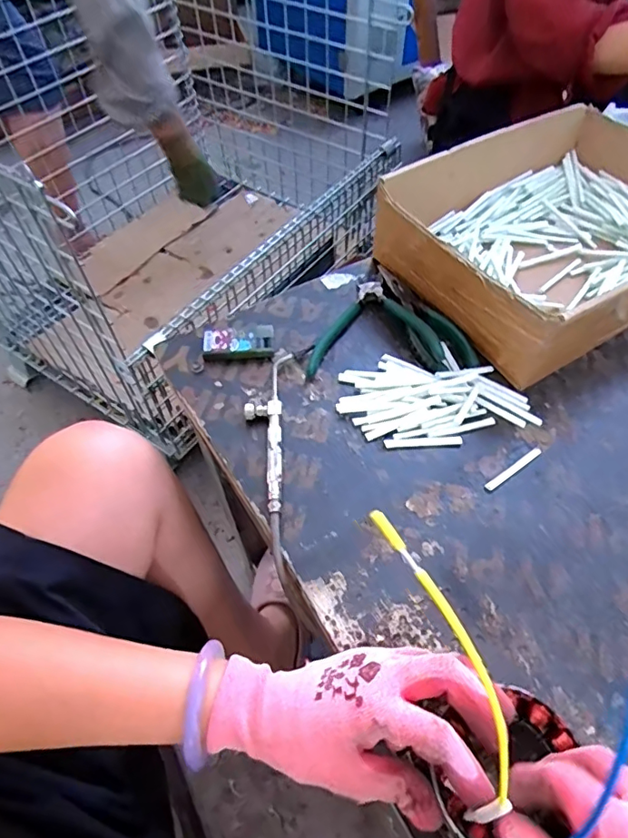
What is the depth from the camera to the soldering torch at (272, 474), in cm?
42.6
